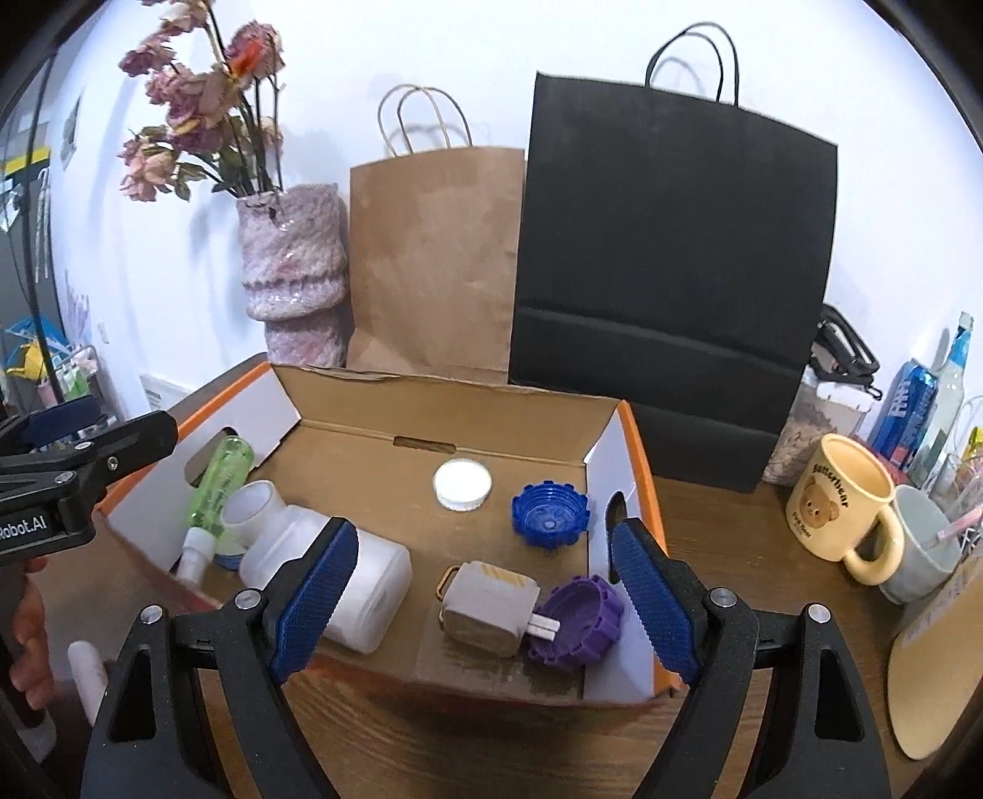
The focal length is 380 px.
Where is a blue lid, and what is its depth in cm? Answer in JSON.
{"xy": [549, 513], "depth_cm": 24.1}
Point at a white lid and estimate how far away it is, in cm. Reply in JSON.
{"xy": [461, 483], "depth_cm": 27.0}
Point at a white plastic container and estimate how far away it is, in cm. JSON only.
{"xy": [363, 583], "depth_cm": 16.8}
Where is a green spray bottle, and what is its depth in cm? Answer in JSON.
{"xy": [219, 485], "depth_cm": 21.0}
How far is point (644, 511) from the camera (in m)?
0.18
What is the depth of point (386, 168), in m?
0.31
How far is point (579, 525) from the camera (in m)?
0.23
